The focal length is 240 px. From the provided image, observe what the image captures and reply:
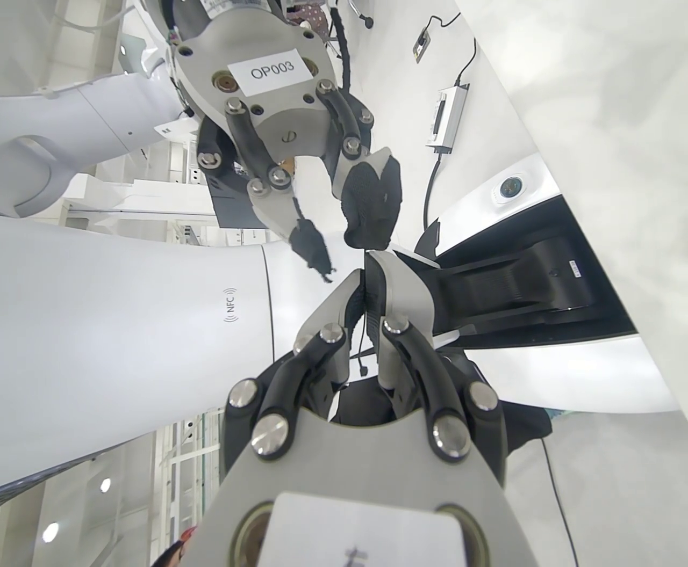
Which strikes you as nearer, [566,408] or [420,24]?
[566,408]

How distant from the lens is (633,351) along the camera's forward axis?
1.357ft

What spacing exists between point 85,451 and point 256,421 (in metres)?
0.308

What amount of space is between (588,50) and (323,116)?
25.6cm

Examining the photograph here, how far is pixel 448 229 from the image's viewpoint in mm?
771

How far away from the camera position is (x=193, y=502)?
11.881ft

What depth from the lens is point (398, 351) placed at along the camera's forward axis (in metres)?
0.077

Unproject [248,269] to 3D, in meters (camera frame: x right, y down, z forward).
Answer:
(-0.142, 0.006, 0.290)

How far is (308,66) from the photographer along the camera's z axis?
0.129m

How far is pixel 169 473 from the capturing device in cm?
370.9

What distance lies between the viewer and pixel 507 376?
24.09 inches

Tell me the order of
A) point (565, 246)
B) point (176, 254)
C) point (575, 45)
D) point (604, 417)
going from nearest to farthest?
1. point (575, 45)
2. point (176, 254)
3. point (565, 246)
4. point (604, 417)

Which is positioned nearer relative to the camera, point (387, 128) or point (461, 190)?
point (461, 190)

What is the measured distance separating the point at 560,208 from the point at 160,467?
19.009ft

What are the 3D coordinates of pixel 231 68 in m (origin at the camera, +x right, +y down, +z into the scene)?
(-0.063, -0.094, 0.114)

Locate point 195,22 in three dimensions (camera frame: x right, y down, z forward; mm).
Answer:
(-81, -116, 115)

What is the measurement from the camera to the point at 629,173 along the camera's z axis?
0.190 m

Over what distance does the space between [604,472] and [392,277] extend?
1.130 meters

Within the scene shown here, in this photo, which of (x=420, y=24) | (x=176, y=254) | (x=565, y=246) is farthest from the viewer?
(x=420, y=24)

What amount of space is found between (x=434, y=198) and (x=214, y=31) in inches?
50.49

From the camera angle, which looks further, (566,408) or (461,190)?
(461,190)

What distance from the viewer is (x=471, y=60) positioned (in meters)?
1.058

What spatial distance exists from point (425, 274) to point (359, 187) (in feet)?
1.975
